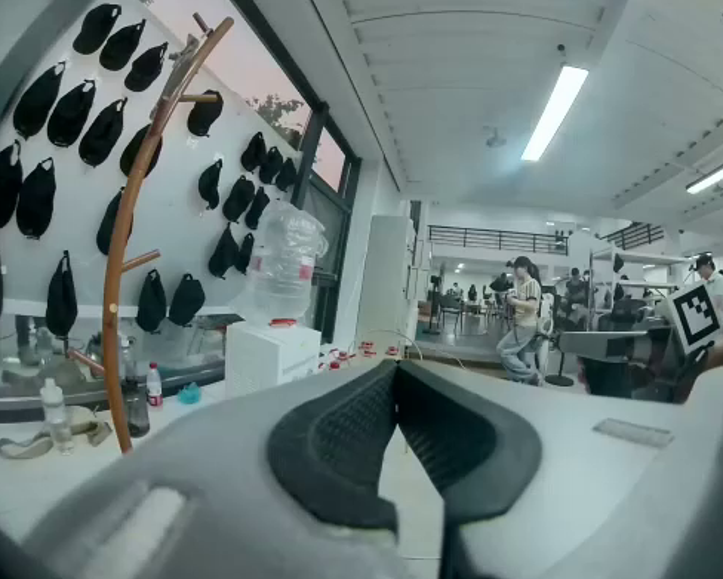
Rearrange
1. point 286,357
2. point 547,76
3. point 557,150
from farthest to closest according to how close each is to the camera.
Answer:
point 557,150 > point 547,76 > point 286,357

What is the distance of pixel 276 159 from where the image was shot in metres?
1.339

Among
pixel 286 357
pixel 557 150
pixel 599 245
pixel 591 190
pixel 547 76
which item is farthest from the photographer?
pixel 599 245

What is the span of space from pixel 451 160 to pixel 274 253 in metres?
2.845

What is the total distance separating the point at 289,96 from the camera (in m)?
1.313

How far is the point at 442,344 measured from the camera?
3.443 metres

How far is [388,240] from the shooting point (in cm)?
234.4

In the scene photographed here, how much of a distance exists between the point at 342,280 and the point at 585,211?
4.548 metres

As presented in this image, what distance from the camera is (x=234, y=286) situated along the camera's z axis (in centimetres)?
133.4

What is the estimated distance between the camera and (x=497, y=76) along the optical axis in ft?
3.685

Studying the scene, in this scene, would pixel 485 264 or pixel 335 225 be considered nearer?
pixel 335 225

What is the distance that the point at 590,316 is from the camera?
251.5 centimetres

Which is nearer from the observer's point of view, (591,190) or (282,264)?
(282,264)

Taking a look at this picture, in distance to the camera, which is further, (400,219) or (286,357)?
(400,219)

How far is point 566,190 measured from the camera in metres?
2.413

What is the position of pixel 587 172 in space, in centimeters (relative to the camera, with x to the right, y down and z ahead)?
(303.8, -149.0, 186.1)

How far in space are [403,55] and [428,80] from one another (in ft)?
1.108

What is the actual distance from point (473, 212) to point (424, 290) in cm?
277.9

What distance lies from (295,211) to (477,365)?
119.54 inches

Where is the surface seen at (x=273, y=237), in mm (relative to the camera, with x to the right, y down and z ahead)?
(-346, -194, 839)

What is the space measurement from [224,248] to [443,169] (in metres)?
3.021

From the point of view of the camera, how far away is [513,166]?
2316 millimetres

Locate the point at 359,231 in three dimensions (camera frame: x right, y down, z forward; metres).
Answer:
(-0.032, -0.644, 2.449)
